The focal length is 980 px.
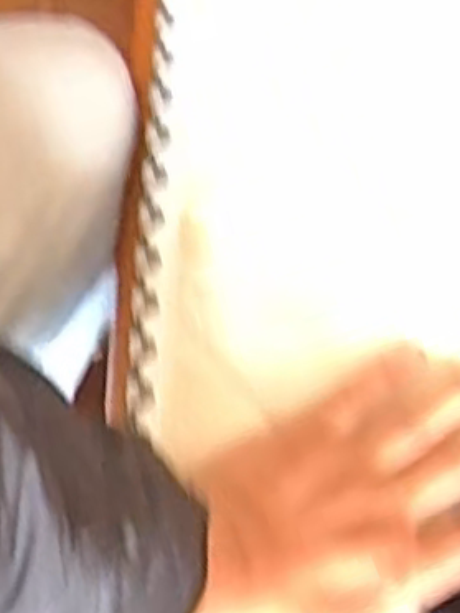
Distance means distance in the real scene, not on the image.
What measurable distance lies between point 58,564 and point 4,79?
0.231m

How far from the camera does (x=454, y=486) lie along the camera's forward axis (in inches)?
16.80

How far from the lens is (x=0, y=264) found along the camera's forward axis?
42.3 cm

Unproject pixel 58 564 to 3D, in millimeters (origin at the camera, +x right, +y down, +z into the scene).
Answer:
(-47, 70, 281)

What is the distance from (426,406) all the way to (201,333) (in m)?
0.101

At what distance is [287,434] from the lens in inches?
17.03

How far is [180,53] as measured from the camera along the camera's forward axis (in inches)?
18.72

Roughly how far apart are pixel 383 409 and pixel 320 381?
30 millimetres

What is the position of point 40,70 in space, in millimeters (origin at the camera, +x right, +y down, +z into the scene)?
(-87, -108, 433)

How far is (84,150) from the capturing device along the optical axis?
43.6cm

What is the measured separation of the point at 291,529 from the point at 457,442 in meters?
0.080

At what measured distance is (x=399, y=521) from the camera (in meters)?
0.419

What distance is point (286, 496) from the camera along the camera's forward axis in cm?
41.9

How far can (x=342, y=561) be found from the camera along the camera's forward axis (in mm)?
411

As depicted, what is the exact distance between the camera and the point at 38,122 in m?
0.425

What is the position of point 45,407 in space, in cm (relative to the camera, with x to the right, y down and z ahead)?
(-5.9, 3.2, 31.9)
